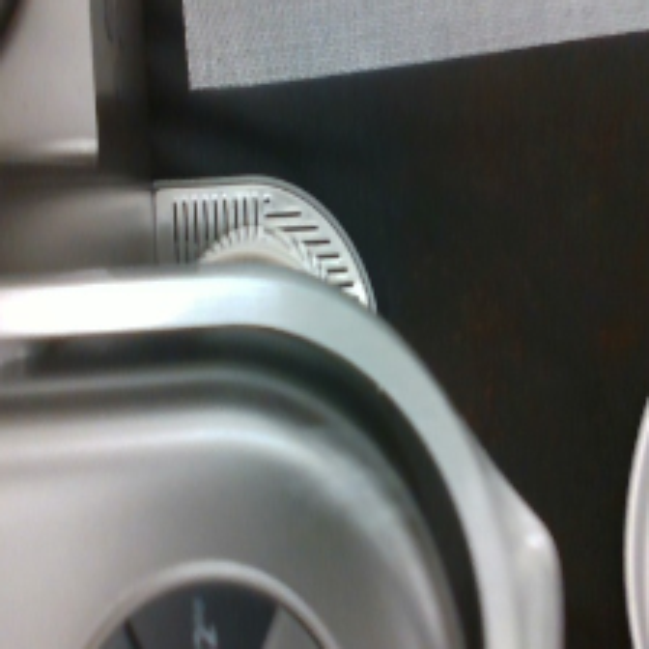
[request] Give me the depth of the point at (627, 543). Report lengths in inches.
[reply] approx. 18 in
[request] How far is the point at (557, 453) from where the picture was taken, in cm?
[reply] approx. 46 cm
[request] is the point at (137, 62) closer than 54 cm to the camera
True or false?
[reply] true
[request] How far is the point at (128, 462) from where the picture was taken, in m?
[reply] approx. 0.13 m
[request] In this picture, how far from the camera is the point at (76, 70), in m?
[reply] approx. 0.29 m
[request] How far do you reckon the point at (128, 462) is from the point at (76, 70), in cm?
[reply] approx. 19 cm
